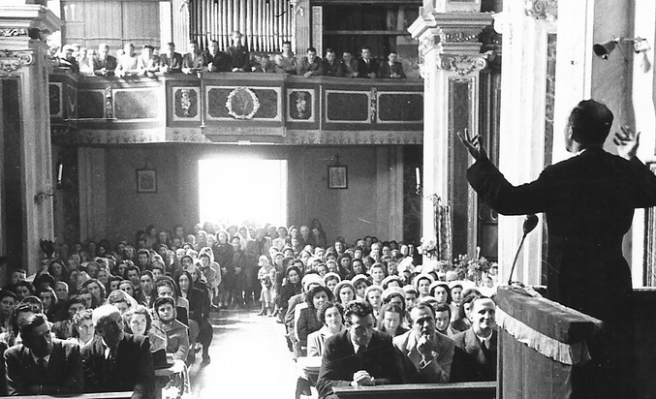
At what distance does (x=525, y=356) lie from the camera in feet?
8.38

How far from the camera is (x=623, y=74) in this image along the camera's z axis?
530cm

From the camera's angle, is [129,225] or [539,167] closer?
[539,167]

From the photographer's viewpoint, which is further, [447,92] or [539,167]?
[447,92]

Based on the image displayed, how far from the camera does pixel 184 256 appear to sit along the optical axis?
497 inches

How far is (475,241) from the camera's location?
12023 millimetres

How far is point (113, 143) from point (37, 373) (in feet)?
34.0

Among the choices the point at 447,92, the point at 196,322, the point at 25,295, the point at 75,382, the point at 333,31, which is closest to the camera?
the point at 75,382

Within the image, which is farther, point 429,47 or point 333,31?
point 333,31

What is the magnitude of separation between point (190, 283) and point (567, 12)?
6.31 m

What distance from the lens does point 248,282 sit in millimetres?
14892

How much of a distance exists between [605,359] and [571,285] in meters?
0.49

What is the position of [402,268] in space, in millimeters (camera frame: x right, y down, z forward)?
(1102, 1024, 11272)

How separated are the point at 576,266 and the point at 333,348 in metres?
2.91

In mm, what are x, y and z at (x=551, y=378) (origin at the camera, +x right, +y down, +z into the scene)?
(679, 543, 2323)

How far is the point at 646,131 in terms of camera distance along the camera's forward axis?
202 inches

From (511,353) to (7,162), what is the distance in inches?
393

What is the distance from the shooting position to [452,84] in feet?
39.3

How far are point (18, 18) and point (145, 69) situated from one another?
3.85 meters

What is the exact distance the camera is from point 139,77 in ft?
47.8

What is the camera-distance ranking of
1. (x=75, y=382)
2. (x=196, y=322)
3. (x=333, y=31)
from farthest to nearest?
(x=333, y=31), (x=196, y=322), (x=75, y=382)

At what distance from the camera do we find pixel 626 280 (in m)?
2.72

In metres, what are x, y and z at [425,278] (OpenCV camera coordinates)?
(1.11, 0.90, 8.69)
